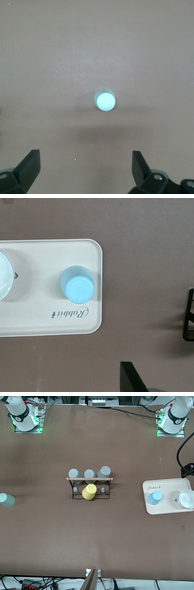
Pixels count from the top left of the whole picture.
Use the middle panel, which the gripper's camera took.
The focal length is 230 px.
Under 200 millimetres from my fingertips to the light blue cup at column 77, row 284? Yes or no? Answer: No.
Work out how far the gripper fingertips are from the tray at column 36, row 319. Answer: 381 millimetres.
